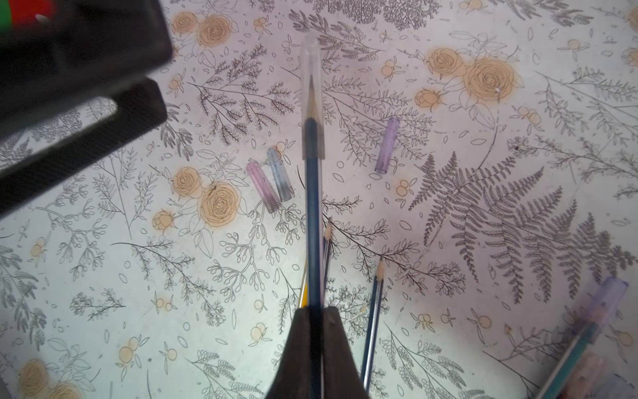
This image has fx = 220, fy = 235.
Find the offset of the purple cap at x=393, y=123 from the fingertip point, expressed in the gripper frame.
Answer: right by 0.065 m, up by 0.054 m, forward by 0.135 m
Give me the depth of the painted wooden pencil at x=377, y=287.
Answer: 0.171 m
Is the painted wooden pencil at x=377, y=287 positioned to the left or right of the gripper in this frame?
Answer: right
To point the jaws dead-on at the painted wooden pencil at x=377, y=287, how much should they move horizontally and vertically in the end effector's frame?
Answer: right by 0.047 m, down by 0.047 m
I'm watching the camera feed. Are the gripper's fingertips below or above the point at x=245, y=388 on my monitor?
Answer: above
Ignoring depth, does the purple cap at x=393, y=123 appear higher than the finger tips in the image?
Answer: yes
